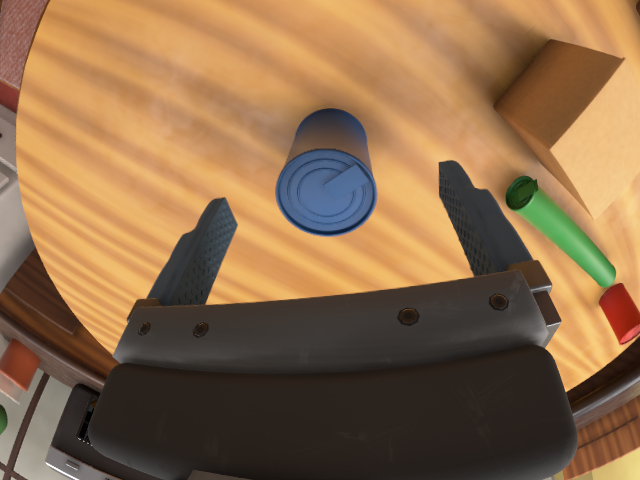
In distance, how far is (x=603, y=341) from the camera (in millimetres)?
465

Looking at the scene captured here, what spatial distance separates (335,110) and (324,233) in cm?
10.3

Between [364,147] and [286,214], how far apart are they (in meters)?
0.069

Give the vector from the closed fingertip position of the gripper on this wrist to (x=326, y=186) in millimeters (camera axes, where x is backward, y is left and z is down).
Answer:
(-25, 1, -8)

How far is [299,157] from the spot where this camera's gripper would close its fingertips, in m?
0.031

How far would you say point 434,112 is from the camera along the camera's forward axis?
0.224 metres

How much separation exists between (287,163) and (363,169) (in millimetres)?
44

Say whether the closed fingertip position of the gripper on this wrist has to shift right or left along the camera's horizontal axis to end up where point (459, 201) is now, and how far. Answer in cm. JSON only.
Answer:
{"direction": "right", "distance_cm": 5.0}

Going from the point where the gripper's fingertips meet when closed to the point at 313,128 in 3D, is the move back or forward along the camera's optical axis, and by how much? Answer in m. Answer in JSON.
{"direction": "forward", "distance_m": 0.045}

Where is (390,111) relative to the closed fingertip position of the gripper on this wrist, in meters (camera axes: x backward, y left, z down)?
(-0.075, -0.052, -0.081)

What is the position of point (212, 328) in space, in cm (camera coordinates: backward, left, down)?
(-7.1, 2.7, 2.2)

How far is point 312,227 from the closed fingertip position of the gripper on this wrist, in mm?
52

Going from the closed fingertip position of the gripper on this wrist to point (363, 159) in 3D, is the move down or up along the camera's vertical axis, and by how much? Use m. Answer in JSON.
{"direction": "up", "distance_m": 0.024}

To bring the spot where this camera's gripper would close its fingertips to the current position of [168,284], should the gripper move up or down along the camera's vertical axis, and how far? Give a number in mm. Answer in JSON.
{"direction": "down", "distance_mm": 41}

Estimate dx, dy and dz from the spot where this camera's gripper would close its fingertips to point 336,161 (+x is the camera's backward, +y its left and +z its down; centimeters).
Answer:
(-1.6, -0.4, -2.1)

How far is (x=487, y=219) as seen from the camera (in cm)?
9.6

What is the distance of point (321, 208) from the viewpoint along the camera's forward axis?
191 mm

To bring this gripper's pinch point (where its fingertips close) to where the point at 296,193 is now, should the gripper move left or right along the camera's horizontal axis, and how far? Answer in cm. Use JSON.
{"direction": "left", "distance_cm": 2.0}

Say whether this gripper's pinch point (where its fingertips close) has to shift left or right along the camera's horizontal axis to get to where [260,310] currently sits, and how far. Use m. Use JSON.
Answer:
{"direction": "left", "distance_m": 0.020}

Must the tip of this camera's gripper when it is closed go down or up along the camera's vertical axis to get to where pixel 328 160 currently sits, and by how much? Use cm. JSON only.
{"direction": "up", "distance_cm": 2.2}
